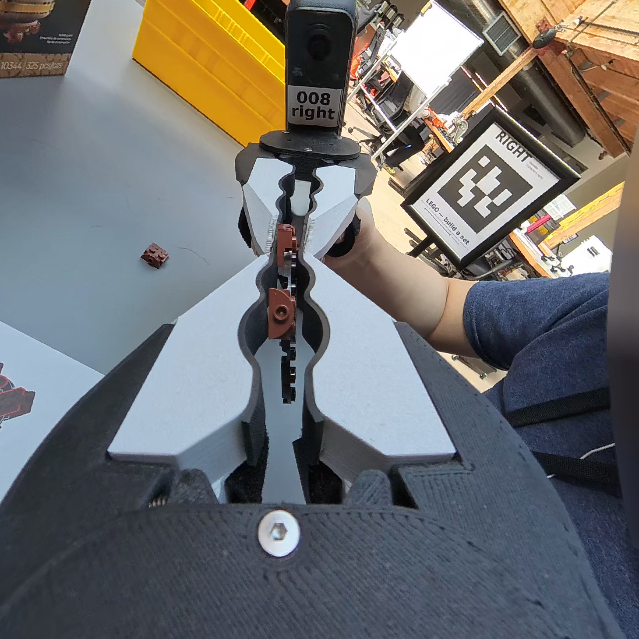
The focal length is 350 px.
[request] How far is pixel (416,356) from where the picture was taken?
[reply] 8.8 centimeters from the camera.
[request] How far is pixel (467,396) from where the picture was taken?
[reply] 7.9 centimeters from the camera.
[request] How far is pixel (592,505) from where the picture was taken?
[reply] 28.6 centimeters from the camera.
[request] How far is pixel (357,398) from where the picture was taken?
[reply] 7.7 centimeters from the camera.
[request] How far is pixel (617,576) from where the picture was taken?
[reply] 25.8 centimeters from the camera.
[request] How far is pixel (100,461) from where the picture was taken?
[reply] 6.3 centimeters from the camera.
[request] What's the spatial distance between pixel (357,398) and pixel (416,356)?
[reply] Straight line: 2.0 centimeters.
